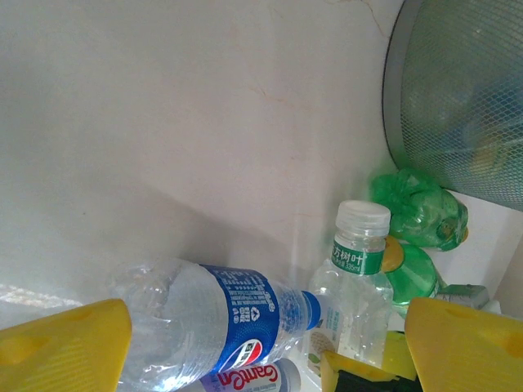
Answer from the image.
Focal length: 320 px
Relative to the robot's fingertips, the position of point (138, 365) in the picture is lower.
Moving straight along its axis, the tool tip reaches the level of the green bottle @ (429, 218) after 16.4 cm.
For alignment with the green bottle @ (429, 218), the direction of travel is right.
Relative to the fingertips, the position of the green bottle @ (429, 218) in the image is higher.
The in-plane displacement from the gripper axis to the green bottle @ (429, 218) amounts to 13.7 cm right and 6.1 cm down.
